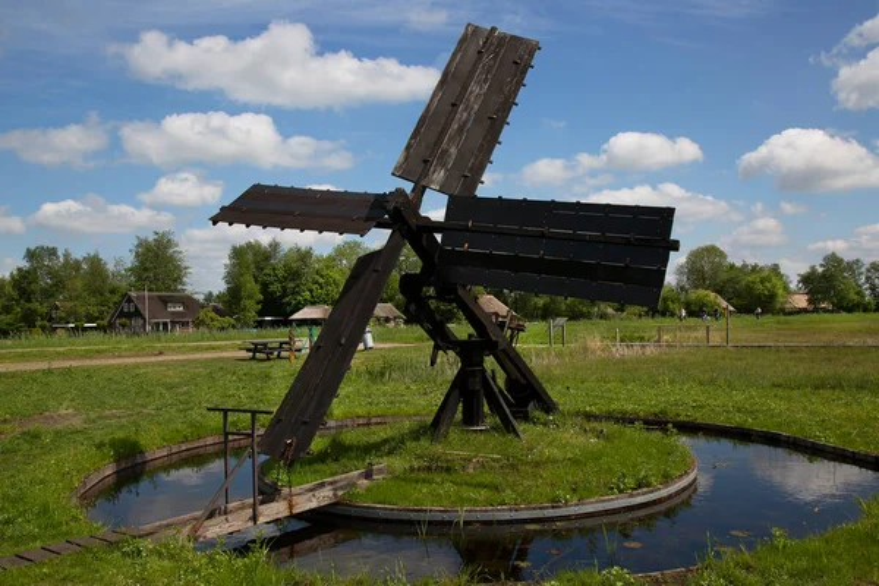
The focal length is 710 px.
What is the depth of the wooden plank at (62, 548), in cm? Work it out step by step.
Edges: (41, 548), (83, 548)
Actual size ≈ 40.6 cm
Size in the image = 83 - 41 = 42 px
Distance = focal length · actual size / size in the image = 710 · 40.6 / 42 = 686.3 cm
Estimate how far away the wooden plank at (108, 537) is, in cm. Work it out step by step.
Edges: (94, 536), (127, 536)
Actual size ≈ 31.5 cm
Size in the image = 127 - 94 = 33 px
Distance = focal length · actual size / size in the image = 710 · 31.5 / 33 = 677.7 cm
